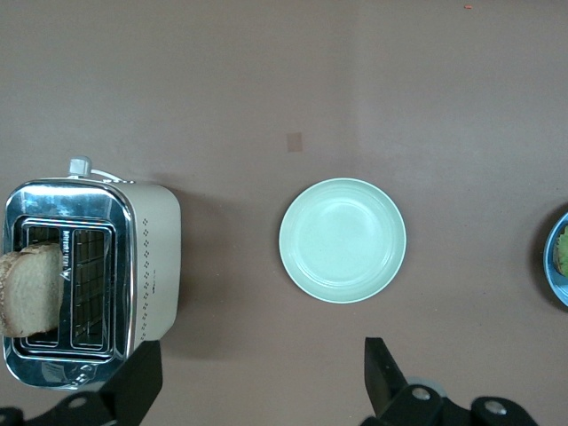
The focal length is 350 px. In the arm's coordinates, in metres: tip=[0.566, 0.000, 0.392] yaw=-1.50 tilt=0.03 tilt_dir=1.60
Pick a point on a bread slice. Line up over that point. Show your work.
Bread slice: pixel (30, 279)
Going straight down, the gripper lands at: (287, 235)
Error right in the picture ≈ -0.274 m
Error up in the picture ≈ -0.019 m
Picture right, in the arm's axes = (cos(yaw), sin(yaw)) = (cos(-1.50), sin(-1.50)) = (0.071, -0.997)
Picture up, in the arm's axes = (-sin(yaw), cos(yaw)) = (0.997, 0.071)
Move = error right × picture right + error up × picture up = -0.274 × (0.071, -0.997) + (-0.019) × (0.997, 0.071) = (-0.038, 0.272) m
Goal = tip + move = (0.566, 0.000) + (-0.038, 0.272) = (0.528, 0.272) m
Distance to move = √((-0.038)² + 0.272²) = 0.275 m
Lined up before the move (within 0.02 m)? 0.275 ≥ 0.02, so no
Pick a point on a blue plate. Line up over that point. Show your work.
Blue plate: pixel (342, 230)
Going straight down, the gripper lands at: (287, 235)
Error right in the picture ≈ 0.087 m
Error up in the picture ≈ 0.005 m
Picture right, in the arm's axes = (cos(yaw), sin(yaw)) = (cos(-1.50), sin(-1.50)) = (0.071, -0.997)
Picture up, in the arm's axes = (-sin(yaw), cos(yaw)) = (0.997, 0.071)
Move = error right × picture right + error up × picture up = 0.087 × (0.071, -0.997) + 0.005 × (0.997, 0.071) = (0.011, -0.086) m
Goal = tip + move = (0.566, 0.000) + (0.011, -0.086) = (0.577, -0.086) m
Distance to move = √(0.011² + (-0.086)²) = 0.087 m
Lined up before the move (within 0.02 m)? 0.087 ≥ 0.02, so no
